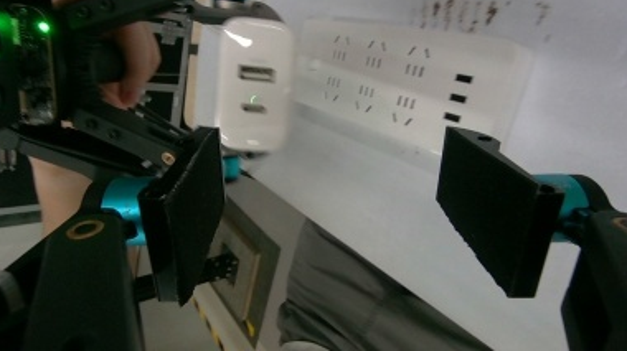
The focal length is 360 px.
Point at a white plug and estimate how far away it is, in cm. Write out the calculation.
Location: (246, 46)
Edge pixels: (239, 151), (248, 19)
Span in the image = √((248 - 239)² + (151 - 19)²) = 132 px
Real span ≈ 4.9 cm
Distance = focal length × real span / span in the image = 360 × 4.9 / 132 = 13.4 cm
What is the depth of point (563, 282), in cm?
23.2
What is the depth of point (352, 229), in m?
0.37
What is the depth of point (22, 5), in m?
0.14
